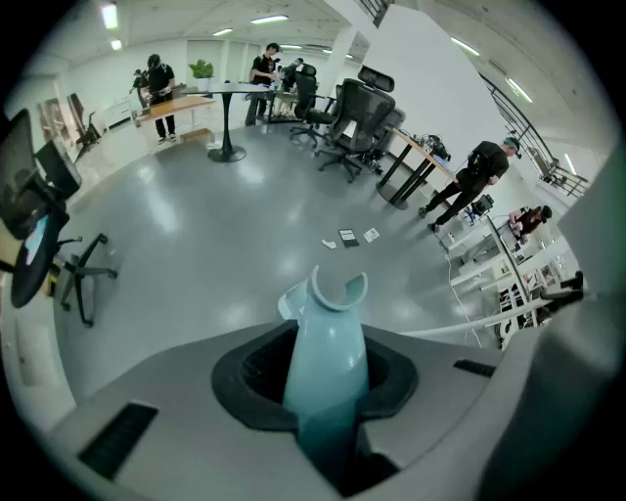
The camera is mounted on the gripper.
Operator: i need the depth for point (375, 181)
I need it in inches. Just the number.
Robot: 80.3
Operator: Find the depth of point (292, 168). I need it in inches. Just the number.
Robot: 61.1
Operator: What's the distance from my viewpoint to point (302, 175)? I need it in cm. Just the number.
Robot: 153.8
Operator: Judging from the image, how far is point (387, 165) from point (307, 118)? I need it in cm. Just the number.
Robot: 194.1
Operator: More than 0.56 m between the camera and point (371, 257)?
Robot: yes
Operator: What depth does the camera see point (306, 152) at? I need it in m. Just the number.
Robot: 1.889
